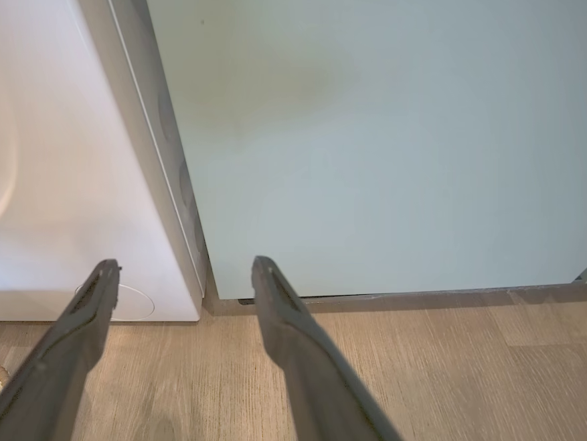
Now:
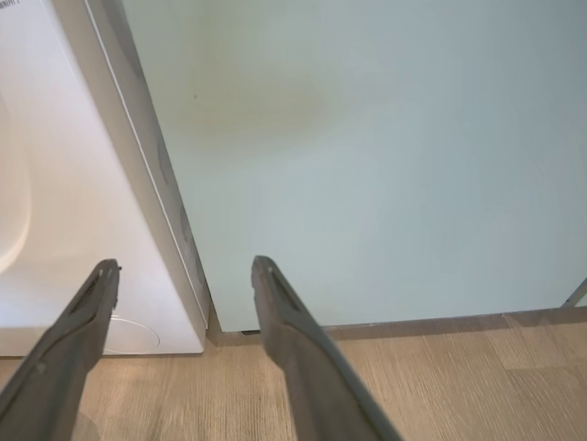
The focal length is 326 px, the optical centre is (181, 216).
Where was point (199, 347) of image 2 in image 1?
[195, 315]
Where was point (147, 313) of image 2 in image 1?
[142, 278]
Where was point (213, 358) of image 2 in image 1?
[208, 327]
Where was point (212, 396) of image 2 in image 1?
[207, 364]
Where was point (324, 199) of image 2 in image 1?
[340, 155]
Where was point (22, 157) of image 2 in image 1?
[6, 96]
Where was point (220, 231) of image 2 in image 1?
[224, 189]
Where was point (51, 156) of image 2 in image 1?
[38, 95]
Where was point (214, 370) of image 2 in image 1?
[209, 339]
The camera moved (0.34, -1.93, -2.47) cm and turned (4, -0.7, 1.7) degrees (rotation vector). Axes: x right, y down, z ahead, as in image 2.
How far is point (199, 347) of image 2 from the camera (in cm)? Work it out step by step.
Same point in image 1: (195, 315)
Lens distortion: small
Without the rotation = (195, 315) rotated by (-4, 0.7, -1.7) degrees = (203, 340)
Shift in y = 340 − 347 = -7 px, too small to triangulate
Depth by eye ≈ 48.3 cm
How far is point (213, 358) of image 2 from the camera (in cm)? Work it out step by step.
Same point in image 1: (208, 327)
Lens distortion: small
Without the rotation = (208, 327) rotated by (-4, 0.7, -1.7) degrees = (217, 352)
Shift in y = 352 − 358 = -6 px, too small to triangulate
Depth by eye ≈ 51.3 cm
